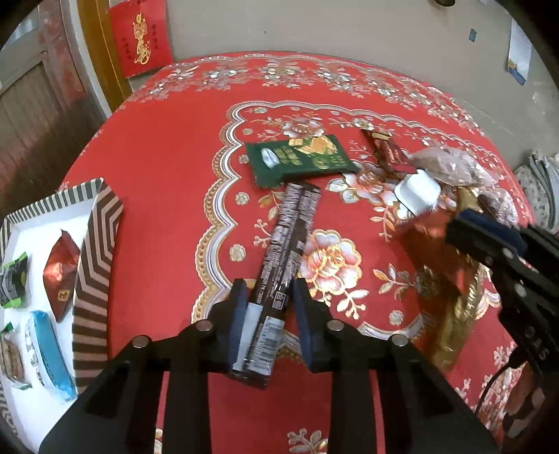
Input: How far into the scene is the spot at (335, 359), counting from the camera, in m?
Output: 0.064 m
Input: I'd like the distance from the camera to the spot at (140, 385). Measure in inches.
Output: 1.8 in
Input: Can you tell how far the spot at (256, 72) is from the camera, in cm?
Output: 31.0 cm
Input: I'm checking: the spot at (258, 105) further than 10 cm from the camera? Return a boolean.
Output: true
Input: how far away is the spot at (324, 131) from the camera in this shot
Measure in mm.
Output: 215 mm
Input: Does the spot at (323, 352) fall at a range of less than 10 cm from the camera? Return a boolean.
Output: true
